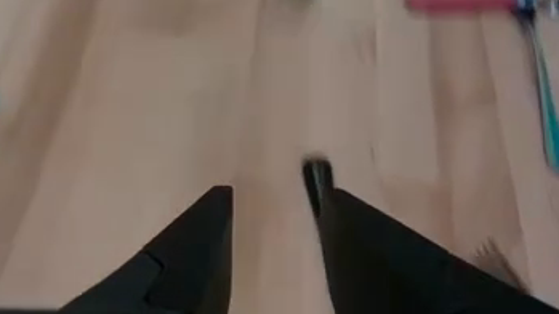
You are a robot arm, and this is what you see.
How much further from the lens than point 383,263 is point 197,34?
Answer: 290 millimetres.
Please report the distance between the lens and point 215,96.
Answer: 342 millimetres.
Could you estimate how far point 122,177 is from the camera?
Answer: 301 millimetres.
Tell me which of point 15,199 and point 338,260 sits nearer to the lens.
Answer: Point 338,260.
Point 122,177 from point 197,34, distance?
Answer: 123 millimetres.
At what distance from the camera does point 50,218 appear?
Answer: 280 millimetres.
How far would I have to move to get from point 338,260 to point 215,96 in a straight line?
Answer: 259 millimetres.
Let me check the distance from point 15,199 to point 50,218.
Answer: 23 millimetres.
